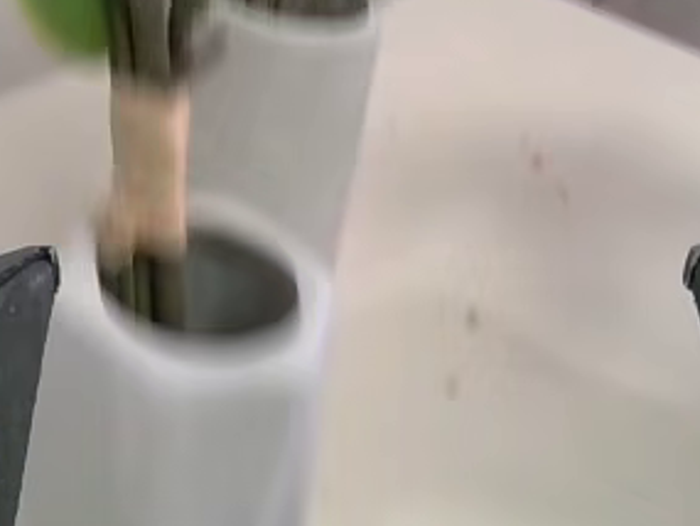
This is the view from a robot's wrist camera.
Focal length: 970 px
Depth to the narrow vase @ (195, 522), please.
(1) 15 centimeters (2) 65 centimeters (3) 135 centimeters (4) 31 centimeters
(1)
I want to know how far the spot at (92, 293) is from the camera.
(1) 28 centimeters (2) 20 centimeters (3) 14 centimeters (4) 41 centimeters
(3)
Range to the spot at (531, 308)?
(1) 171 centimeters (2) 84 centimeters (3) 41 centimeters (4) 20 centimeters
(3)
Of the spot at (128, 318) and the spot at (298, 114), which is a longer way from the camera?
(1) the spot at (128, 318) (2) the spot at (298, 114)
(2)
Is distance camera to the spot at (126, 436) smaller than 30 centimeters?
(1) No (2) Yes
(2)
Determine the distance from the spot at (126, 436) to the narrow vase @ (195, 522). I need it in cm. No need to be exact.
2 centimeters
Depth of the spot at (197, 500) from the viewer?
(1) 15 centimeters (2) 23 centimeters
(1)
